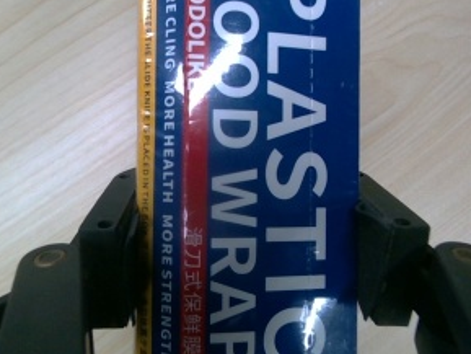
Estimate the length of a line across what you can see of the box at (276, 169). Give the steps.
Actual size ≈ 5.2 cm
Endpoints: (137, 168), (357, 170)
Size in pixels = √((357 − 137)² + (170 − 168)²) = 220 px
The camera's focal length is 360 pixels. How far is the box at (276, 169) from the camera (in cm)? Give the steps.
Distance from the camera = focal length × actual size / size in pixels = 360 × 5.2 / 220 = 8.5 cm
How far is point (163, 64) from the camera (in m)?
0.081
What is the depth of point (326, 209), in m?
0.083
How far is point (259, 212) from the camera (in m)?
0.081
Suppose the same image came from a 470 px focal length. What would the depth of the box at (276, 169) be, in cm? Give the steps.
Distance from the camera = focal length × actual size / size in pixels = 470 × 5.2 / 220 = 11.1 cm
